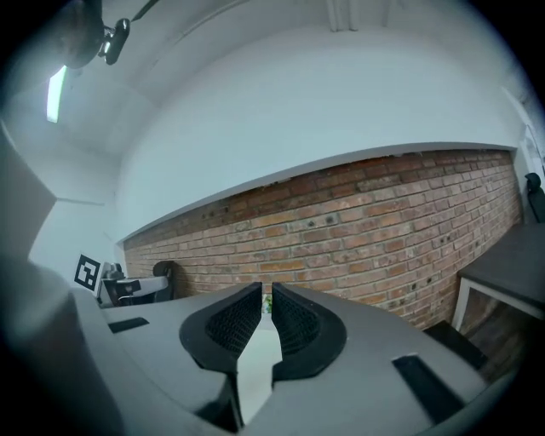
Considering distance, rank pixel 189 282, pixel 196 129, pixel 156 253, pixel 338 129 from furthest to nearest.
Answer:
pixel 156 253 > pixel 189 282 > pixel 196 129 > pixel 338 129

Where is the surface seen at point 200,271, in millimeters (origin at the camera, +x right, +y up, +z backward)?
(-480, -354, -779)

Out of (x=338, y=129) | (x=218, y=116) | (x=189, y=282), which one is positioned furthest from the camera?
(x=189, y=282)

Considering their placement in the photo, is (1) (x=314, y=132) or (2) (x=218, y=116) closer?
(1) (x=314, y=132)

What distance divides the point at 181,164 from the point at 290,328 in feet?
3.180

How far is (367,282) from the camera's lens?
0.474 m

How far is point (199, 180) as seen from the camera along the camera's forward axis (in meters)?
0.633

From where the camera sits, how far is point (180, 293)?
851mm

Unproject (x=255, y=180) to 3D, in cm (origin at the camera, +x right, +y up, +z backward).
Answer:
(-6.6, 17.0, -54.0)

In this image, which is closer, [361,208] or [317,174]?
[361,208]

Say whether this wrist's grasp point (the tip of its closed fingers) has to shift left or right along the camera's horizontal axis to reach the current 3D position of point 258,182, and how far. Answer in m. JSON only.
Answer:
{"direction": "left", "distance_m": 0.051}

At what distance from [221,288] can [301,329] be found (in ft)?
2.660

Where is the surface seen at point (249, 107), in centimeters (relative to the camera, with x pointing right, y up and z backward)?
(-11.4, 60.5, -56.3)

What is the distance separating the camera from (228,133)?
592 millimetres

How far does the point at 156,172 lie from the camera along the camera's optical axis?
0.830 m

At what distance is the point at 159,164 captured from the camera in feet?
2.691

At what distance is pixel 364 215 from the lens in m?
0.502

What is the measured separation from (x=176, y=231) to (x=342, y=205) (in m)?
1.138

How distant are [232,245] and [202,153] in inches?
22.14

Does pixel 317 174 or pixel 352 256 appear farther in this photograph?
pixel 317 174

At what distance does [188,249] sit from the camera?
2.715 ft

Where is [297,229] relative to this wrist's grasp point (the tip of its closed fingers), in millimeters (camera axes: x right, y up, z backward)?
(132, 5, -491)

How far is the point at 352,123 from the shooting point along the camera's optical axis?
1.327 ft

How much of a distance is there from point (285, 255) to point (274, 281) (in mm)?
148

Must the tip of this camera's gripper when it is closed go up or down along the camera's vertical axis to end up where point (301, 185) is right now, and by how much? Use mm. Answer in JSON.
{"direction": "up", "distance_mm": 218}

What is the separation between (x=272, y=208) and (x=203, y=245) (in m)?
0.517

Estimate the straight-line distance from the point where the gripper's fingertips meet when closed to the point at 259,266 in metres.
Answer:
0.576
